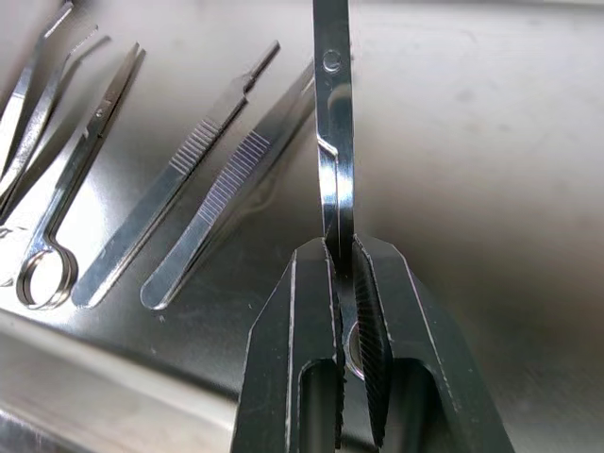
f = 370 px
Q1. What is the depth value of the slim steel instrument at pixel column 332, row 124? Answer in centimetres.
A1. 9.6

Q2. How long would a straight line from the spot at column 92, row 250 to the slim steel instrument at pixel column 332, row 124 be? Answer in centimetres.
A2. 10.5

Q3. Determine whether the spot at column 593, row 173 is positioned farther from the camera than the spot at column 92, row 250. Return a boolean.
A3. false

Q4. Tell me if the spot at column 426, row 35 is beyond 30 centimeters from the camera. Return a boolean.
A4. false

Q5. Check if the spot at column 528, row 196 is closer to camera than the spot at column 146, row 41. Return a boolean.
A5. true

